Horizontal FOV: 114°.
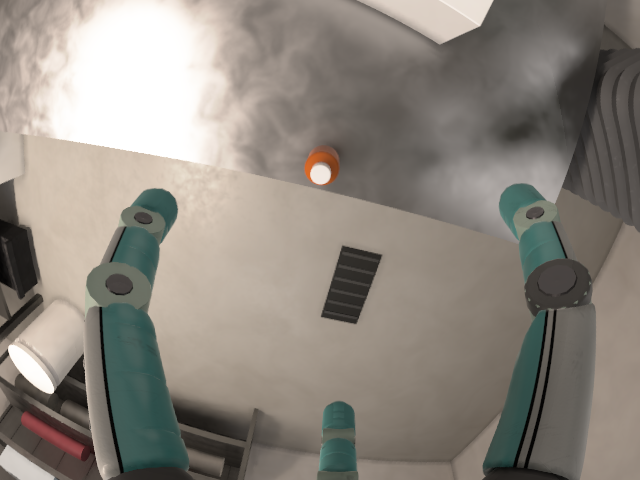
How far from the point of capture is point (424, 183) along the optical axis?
1.510ft

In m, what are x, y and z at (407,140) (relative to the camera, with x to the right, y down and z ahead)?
(0.125, -0.143, 0.435)

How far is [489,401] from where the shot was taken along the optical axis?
201.5 cm

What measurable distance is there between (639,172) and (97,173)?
82.23 inches

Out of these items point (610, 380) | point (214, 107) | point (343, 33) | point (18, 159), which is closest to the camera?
point (343, 33)

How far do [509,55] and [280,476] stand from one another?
285.5 cm

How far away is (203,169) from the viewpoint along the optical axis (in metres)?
1.390

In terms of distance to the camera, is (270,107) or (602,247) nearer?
(270,107)

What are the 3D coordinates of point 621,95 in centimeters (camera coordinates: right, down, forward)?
(55.3, -26.5, 36.2)

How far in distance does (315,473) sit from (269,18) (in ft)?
9.495

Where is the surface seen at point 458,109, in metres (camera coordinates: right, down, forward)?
(0.200, -0.189, 0.410)

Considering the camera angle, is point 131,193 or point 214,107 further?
point 131,193

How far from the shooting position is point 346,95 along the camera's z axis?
41.3 cm

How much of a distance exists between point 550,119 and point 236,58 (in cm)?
49.1

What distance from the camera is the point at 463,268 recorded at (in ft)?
5.054

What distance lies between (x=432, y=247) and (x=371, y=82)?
122.1 centimetres

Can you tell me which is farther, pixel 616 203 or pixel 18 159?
pixel 18 159

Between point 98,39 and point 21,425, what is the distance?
3.041 meters

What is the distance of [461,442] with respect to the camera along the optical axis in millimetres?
2279

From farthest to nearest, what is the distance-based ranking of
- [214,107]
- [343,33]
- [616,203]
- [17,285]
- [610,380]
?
[17,285]
[610,380]
[616,203]
[214,107]
[343,33]

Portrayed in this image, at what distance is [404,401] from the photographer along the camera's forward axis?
6.569ft

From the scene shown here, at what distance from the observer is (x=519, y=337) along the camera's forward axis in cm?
173.4

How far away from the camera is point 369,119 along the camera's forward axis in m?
0.426
